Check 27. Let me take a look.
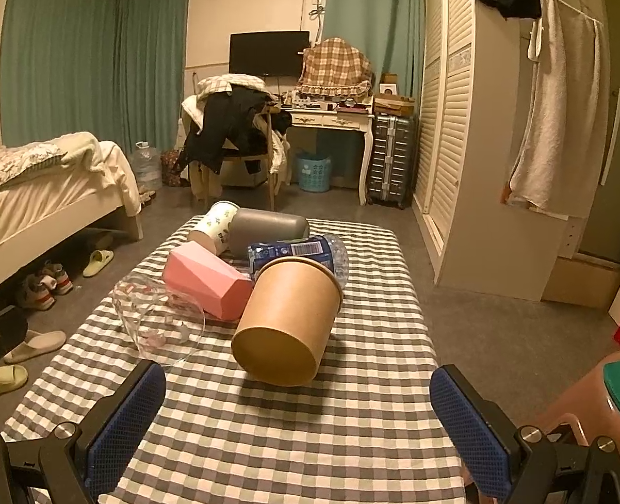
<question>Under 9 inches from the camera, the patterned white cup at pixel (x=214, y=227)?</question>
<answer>No.</answer>
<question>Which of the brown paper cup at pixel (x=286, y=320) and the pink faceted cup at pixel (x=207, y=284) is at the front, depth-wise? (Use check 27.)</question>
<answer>brown paper cup</answer>
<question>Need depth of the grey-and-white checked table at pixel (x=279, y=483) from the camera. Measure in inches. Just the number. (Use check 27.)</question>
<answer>6.9</answer>
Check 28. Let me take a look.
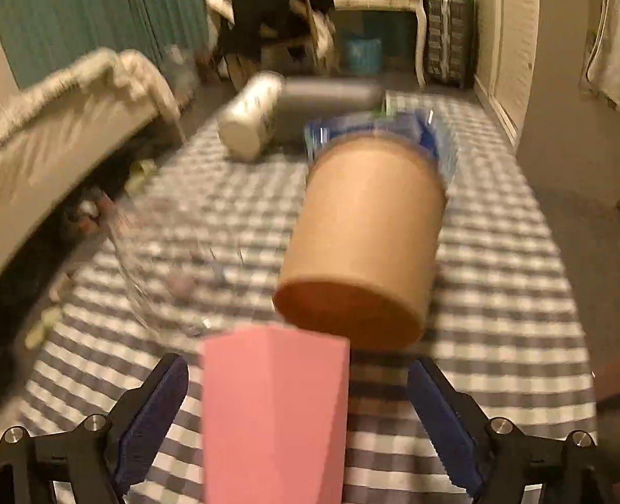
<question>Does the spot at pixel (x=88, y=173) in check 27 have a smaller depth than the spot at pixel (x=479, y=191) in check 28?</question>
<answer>No.</answer>
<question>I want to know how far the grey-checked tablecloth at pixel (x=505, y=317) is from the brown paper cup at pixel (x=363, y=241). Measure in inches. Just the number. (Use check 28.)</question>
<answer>4.7</answer>
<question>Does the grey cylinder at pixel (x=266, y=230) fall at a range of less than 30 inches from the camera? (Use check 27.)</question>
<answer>Yes.</answer>
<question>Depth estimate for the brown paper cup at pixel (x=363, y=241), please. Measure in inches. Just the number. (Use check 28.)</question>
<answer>5.0</answer>
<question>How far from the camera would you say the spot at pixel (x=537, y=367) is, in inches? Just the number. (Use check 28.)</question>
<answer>5.6</answer>
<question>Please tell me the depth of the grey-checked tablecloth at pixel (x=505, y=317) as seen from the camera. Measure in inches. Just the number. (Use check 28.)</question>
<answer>6.7</answer>
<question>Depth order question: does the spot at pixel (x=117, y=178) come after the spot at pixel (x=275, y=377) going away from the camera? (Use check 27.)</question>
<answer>Yes.</answer>
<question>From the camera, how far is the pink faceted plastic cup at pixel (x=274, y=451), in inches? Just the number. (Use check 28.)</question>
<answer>3.4</answer>
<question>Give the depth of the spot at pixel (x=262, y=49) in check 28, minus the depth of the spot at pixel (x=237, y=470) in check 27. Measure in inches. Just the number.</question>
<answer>51.0</answer>
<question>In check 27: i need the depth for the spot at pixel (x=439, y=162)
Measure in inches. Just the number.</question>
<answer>70.1</answer>
